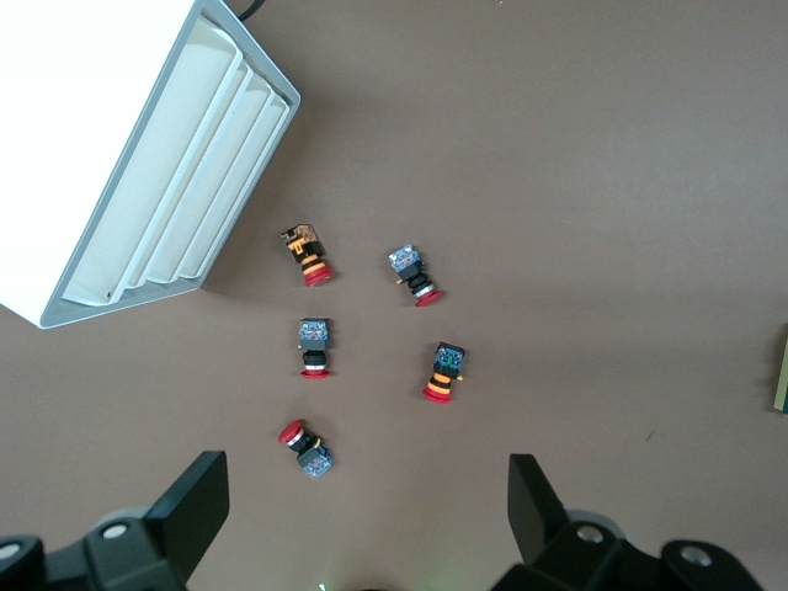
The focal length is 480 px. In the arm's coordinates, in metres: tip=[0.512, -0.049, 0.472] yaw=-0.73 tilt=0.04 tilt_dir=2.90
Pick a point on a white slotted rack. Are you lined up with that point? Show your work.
White slotted rack: at (185, 185)
Spot straight below the gripper: (402, 309)
Error right in the image ≈ -0.205 m
Error up in the image ≈ 0.145 m
Image right, in the arm's axes = (cos(yaw), sin(yaw)) = (cos(-0.73), sin(-0.73)) = (0.745, -0.667)
Image up, in the arm's axes = (-sin(yaw), cos(yaw)) = (0.667, 0.745)
Move = error right × image right + error up × image up = -0.205 × (0.745, -0.667) + 0.145 × (0.667, 0.745) = (-0.056, 0.245) m
New position = tip + move = (0.512, -0.049) + (-0.056, 0.245) = (0.456, 0.196) m
Distance to move = √((-0.056)² + 0.245²) = 0.251 m
Lined up (within 0.02 m)? 0.251 ≥ 0.02, so no
